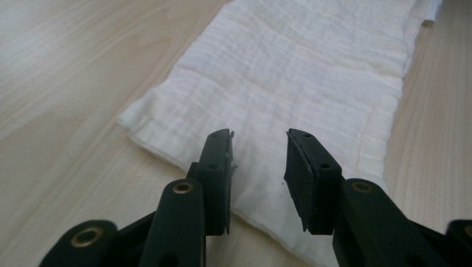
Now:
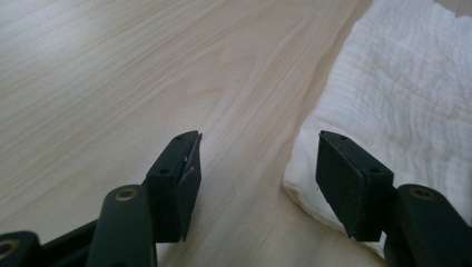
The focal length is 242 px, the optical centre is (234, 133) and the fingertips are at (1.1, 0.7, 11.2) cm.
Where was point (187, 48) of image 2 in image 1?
[136, 10]
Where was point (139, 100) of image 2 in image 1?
[94, 55]
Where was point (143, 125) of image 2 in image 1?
[99, 73]
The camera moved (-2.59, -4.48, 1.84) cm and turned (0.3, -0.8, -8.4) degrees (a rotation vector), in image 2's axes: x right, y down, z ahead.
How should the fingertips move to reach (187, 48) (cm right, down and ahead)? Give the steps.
In image 1: (136, 10)
Lens distortion: small
Without the rotation = (136, 10) rotated by (-0.3, 0.8, 8.4) degrees = (159, 0)
Disparity in y = 0 - 48 = -48 px
Pixels from centre = 0 - 133 = -133 px
Depth = (focal length · move down - pixels from centre · move ahead) / disparity = (242 · (-4.48) - (-133) · 1.84) / (-48) = (-1084.16 - (-244.72)) / (-48) = -839.44 / (-48) = 17.5 cm
Right of the camera = (x - centre x) · depth / focal length = (187 - 234) · 17.5 / 242 = -3.4 cm
Down from the camera = (y - centre y) · depth / focal length = (48 - 133) · 17.5 / 242 = -6.1 cm
Offset = (right, down, depth) - fingertips = (-3.4, -6.1, 17.5) - (1.1, 0.7, 11.2) = (-4.5, -6.8, 6.3) cm
Is that point where the fingertips would close? no
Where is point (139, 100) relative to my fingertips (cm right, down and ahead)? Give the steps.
In image 1: (94, 55)
Lens distortion: small
Without the rotation = (94, 55) rotated by (-0.3, 0.8, 8.4) degrees = (111, 38)
Disparity in y = 38 - 100 = -62 px
Pixels from centre = 38 - 133 = -95 px
Depth = (focal length · move down - pixels from centre · move ahead) / disparity = (242 · (-4.48) - (-95) · 1.84) / (-62) = (-1084.16 - (-174.8)) / (-62) = -909.36 / (-62) = 14.7 cm
Right of the camera = (x - centre x) · depth / focal length = (139 - 234) · 14.7 / 242 = -5.8 cm
Down from the camera = (y - centre y) · depth / focal length = (100 - 133) · 14.7 / 242 = -2.0 cm
Offset = (right, down, depth) - fingertips = (-5.8, -2.0, 14.7) - (1.1, 0.7, 11.2) = (-6.9, -2.7, 3.5) cm
Is that point where the fingertips would close? no
